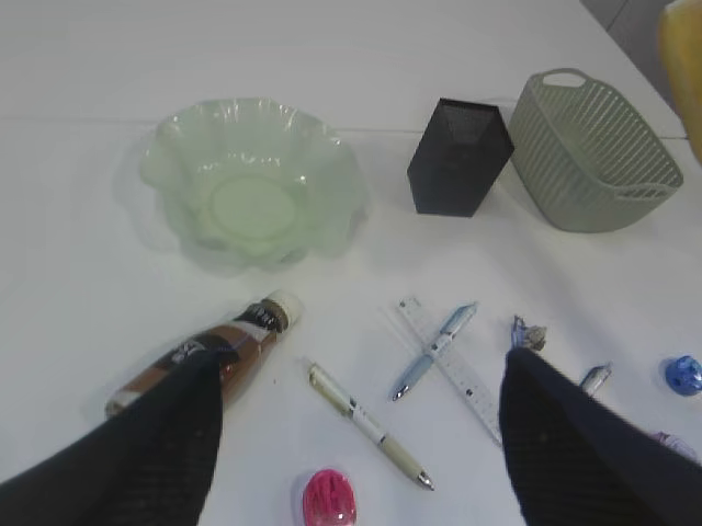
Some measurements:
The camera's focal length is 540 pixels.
If the gripper is at the image centre, which way, left or right, must it move in the image to reach the bottle at pixel <245, 340>? Answer: left
To extend this photo's scene beyond the bottle at pixel <245, 340>, continuing away from the gripper, should I add canvas on the right or left edge? Answer: left
